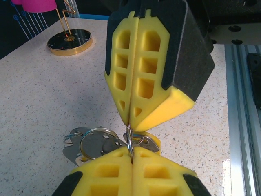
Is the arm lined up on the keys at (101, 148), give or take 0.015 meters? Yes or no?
No.
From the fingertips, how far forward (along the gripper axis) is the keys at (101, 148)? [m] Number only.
0.019
